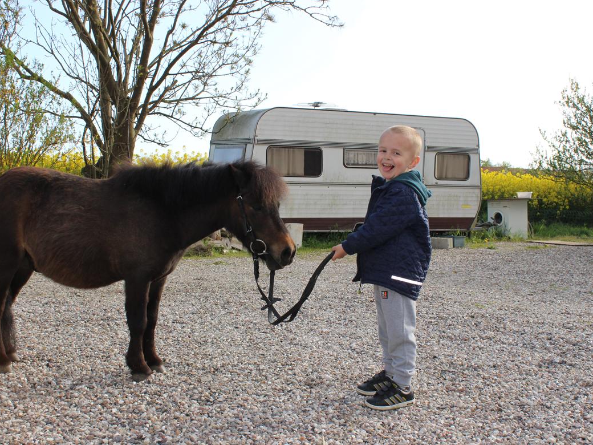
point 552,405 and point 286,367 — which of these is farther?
point 286,367

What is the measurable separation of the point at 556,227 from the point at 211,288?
13.4 m

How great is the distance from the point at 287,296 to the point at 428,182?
759cm

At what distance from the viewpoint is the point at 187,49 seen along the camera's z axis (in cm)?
1024

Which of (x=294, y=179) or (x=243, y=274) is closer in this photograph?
(x=243, y=274)

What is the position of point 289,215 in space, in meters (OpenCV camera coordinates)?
(-0.17, -0.15, 12.08)

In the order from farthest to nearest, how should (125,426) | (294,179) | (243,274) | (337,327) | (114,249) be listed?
(294,179) > (243,274) > (337,327) > (114,249) > (125,426)

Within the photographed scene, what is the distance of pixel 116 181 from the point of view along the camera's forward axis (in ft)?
12.6

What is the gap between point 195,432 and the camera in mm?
2882

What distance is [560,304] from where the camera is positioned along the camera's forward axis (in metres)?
6.72

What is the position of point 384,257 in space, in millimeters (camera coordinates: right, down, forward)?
(531, 213, 3167)

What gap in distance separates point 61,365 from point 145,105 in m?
6.94

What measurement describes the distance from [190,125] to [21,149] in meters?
2.97

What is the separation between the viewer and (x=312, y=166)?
12.3 m

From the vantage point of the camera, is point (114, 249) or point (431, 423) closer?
point (431, 423)

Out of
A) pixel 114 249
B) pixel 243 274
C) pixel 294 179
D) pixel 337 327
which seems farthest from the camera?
pixel 294 179

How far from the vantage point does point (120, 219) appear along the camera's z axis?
3661 mm

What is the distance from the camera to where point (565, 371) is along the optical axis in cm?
397

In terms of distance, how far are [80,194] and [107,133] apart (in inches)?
238

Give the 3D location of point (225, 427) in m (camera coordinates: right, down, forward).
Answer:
(-0.40, 1.16, 2.95)

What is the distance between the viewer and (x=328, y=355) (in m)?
4.30

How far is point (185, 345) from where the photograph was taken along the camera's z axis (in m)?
4.56

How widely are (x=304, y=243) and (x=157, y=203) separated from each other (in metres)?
8.94
